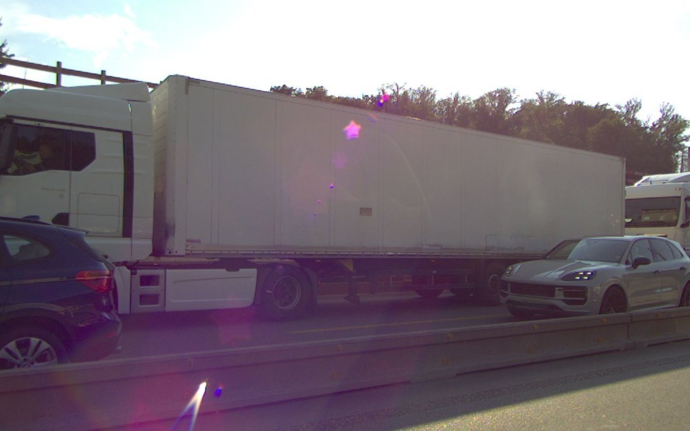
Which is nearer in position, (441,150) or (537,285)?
(537,285)

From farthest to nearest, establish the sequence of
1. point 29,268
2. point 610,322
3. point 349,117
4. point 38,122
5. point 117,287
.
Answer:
point 349,117
point 610,322
point 38,122
point 117,287
point 29,268

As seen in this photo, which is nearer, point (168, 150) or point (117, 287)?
point (117, 287)

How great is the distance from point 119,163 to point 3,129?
1604mm

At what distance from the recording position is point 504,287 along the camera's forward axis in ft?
36.3

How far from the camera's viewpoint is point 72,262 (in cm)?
463

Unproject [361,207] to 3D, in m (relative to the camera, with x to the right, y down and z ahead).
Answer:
(0.30, -0.15, 10.56)

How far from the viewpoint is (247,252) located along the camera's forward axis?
9.15m

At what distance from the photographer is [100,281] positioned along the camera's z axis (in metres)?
4.73

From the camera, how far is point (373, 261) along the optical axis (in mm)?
11511

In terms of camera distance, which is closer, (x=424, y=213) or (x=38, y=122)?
(x=38, y=122)

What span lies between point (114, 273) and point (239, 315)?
4.72 meters

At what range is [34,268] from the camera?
4414 mm

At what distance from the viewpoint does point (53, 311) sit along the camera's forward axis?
4468 millimetres

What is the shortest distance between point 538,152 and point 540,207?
1351mm

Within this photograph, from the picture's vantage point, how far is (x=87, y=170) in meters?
7.66

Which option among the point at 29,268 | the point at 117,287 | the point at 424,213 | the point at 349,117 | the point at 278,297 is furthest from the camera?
the point at 424,213

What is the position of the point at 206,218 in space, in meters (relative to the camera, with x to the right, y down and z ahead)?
(-2.32, 0.05, 8.68)

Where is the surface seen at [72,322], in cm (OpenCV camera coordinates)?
(-258, 97, 476)

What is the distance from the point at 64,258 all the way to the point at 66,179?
11.0ft

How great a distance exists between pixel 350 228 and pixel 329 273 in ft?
8.79

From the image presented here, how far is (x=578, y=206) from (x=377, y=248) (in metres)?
7.13

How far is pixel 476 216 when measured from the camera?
41.7 feet
